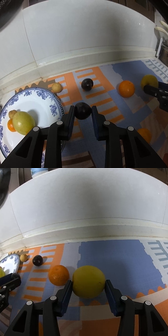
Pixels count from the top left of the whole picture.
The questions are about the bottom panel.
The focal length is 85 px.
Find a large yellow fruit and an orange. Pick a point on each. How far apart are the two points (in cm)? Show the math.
Large yellow fruit: at (88, 281), depth ≈ 9.8 cm
Orange: at (58, 277), depth ≈ 13.6 cm
Difference in the image plane ≈ 5.1 cm
Depth difference = 13.6 - 9.8 = 3.8 cm
Distance = √(difference in the image plane² + depth difference²) = √(5.1² + 3.8²) = 6.4 cm
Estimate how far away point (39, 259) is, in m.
0.19
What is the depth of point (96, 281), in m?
0.10
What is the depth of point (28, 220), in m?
0.22
